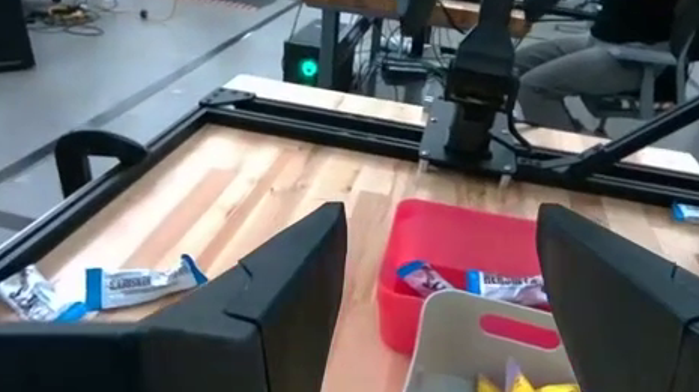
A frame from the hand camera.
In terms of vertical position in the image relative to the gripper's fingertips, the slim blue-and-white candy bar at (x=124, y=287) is further down.
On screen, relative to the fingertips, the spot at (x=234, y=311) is lower.
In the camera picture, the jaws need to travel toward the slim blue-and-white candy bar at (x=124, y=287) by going down.
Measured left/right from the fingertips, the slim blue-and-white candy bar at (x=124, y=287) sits 23.6 cm left.
